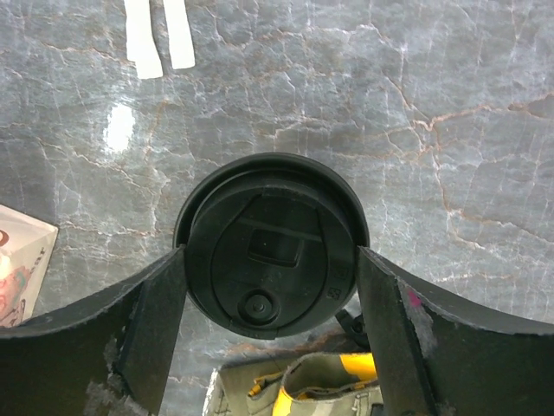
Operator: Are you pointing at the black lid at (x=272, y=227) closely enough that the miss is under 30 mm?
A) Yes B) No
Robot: A)
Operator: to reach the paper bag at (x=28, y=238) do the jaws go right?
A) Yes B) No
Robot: B)
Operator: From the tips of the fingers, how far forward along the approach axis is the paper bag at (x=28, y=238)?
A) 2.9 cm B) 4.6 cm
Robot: B)
